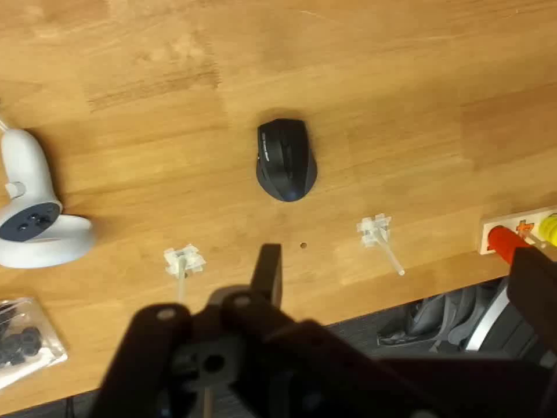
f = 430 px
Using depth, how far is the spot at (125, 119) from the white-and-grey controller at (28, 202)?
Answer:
12.6 cm
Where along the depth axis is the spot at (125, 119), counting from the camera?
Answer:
46.4 cm
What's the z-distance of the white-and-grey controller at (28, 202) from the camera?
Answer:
44.8 cm
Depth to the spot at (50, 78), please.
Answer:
43.6 cm
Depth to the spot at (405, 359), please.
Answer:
9.3 cm
